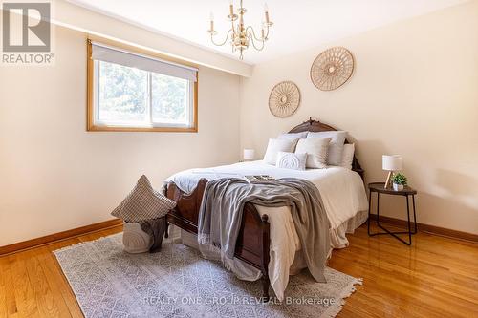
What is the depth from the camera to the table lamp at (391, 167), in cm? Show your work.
Edge pixels: (389, 154), (389, 188)
Real span across the line of sight ≈ 37.6 cm
Span in pixels = 188 − 154 = 34 px
Focal length ≈ 240 px
Distance = focal length × real span ÷ span in pixels = 240 × 37.6 ÷ 34 = 265.4 cm
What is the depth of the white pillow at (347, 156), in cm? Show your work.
Edge pixels: (350, 143), (346, 168)
Real span across the line of sight ≈ 33.4 cm
Span in pixels = √((350 − 346)² + (168 − 143)²) = 25 px
Distance = focal length × real span ÷ span in pixels = 240 × 33.4 ÷ 25 = 320.6 cm
